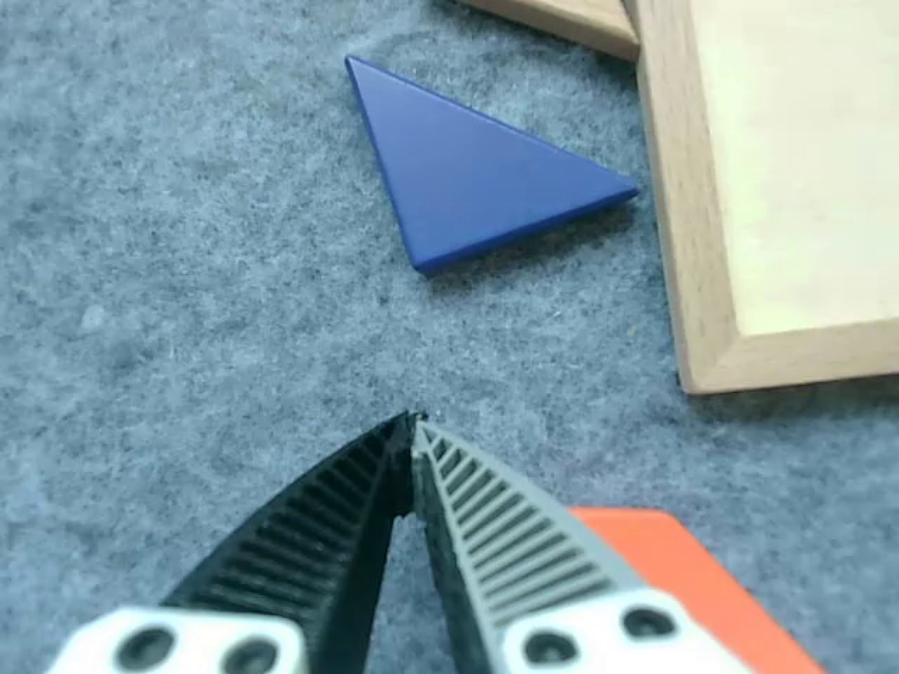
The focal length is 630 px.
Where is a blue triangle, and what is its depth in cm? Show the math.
Position in the image: (475, 183)
Edges: (426, 272), (493, 119)
Span in pixels = √((493 − 426)² + (272 − 119)²) = 167 px
Actual span ≈ 3.3 cm
Distance from the camera = focal length × actual span ÷ span in pixels = 630 × 3.3 ÷ 167 = 12.4 cm
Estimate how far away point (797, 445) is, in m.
0.123
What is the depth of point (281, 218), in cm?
13.9
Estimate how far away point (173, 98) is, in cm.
14.3
